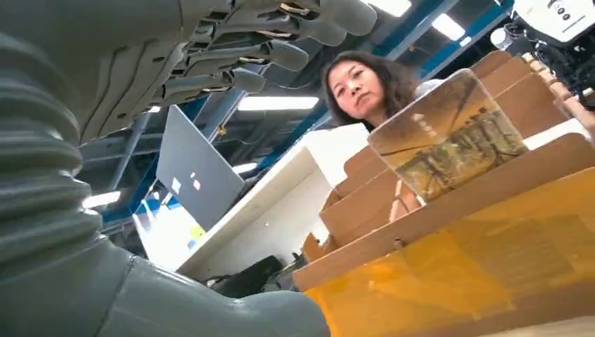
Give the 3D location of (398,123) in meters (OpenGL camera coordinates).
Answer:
(0.043, 0.023, -0.139)

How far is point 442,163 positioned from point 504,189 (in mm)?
29

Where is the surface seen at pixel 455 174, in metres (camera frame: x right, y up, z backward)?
(0.073, 0.000, -0.146)

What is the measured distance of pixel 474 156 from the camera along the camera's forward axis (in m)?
0.139

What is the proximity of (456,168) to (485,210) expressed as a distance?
0.078 ft

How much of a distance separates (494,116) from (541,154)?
25 millimetres

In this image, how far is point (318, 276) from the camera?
0.201 m

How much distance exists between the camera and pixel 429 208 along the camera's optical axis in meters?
0.155

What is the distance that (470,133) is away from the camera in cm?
13.4

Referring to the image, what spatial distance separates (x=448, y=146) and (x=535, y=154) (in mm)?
34

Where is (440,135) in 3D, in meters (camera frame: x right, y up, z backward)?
(0.062, 0.017, -0.138)

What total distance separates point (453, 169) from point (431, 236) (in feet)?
0.122

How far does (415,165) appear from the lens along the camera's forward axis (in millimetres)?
149

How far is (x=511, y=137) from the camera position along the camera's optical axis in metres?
0.130

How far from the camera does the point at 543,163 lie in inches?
4.97

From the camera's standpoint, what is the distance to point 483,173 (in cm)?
14.2

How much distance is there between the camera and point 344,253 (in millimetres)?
187
